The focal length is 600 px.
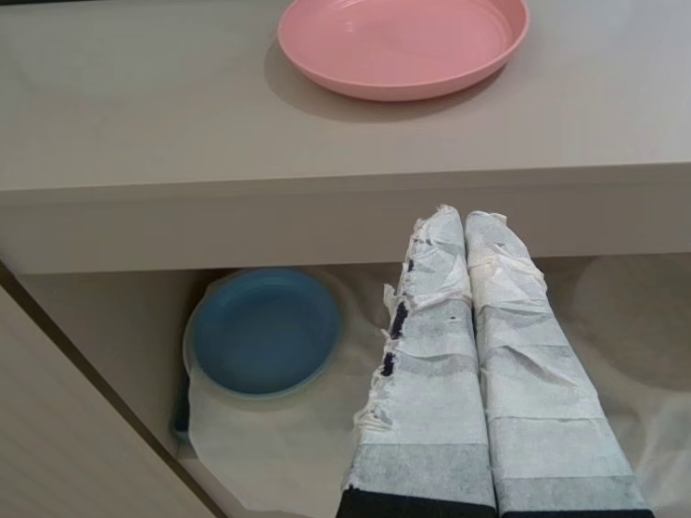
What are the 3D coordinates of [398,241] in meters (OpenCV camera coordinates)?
(0.041, -0.013, 0.448)

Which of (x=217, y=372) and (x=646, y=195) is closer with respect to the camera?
(x=646, y=195)

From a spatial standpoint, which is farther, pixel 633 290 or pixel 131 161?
pixel 633 290

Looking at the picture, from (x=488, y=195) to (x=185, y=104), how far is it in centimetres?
24.7

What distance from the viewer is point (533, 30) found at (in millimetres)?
501

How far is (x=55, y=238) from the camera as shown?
48.5cm

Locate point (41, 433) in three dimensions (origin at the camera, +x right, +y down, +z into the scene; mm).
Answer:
(-356, 207, 747)

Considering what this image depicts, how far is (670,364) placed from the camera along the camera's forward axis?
72.2 cm

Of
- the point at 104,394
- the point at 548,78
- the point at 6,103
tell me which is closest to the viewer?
the point at 548,78

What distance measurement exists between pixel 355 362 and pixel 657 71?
0.51m

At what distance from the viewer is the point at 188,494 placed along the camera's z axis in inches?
34.44

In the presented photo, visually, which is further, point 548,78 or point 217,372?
point 217,372

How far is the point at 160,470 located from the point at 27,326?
0.33 metres

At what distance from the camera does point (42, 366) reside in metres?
0.62

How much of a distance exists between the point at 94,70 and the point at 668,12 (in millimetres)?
497

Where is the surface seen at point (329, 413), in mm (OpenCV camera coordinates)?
(-18, 199, 775)

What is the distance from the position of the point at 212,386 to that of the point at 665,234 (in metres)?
0.58

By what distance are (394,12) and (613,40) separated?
0.19 meters

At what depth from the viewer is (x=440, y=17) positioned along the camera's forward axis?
1.715 ft

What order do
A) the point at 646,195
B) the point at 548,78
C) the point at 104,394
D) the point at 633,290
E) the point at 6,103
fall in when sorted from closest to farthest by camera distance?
the point at 646,195, the point at 548,78, the point at 6,103, the point at 104,394, the point at 633,290

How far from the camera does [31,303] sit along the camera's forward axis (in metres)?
0.56

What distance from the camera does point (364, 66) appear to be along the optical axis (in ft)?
1.58

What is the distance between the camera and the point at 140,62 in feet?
1.77
